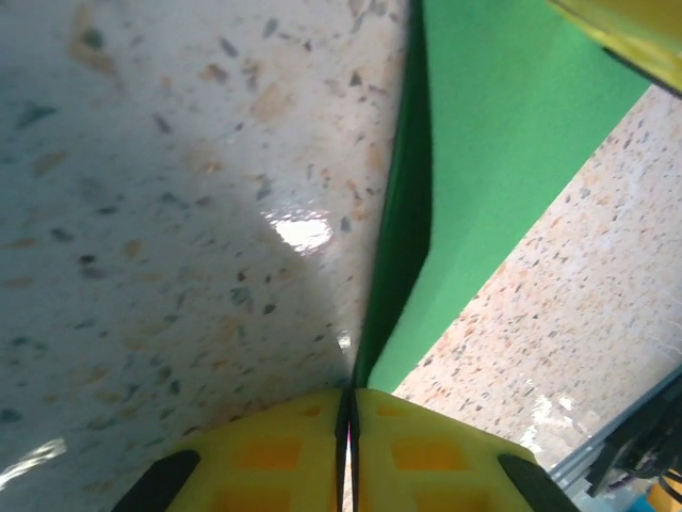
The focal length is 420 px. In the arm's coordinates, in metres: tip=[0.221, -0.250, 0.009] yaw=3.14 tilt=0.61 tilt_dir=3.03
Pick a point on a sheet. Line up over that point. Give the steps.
Sheet: pixel (501, 139)
Where the gripper would land: (342, 403)
Offset right in the picture ~ 0.038 m
Offset up in the picture ~ 0.054 m
Picture right, in the arm's axes = (cos(yaw), sin(yaw)) = (cos(3.14), sin(3.14)) = (-1.000, 0.002)
Picture up, in the arm's axes = (-sin(yaw), cos(yaw)) = (-0.002, -1.000)
Move = offset right * picture right + offset up * picture up = 0.038 * (-1.000, 0.002) + 0.054 * (-0.002, -1.000) = (-0.038, -0.054) m
Goal = tip + move = (0.221, -0.250) + (-0.038, -0.054) = (0.183, -0.304) m
Distance to move = sqrt((-0.038)**2 + (-0.054)**2) = 0.066 m
Already lined up (within 0.02 m)? 0.066 >= 0.02, so no
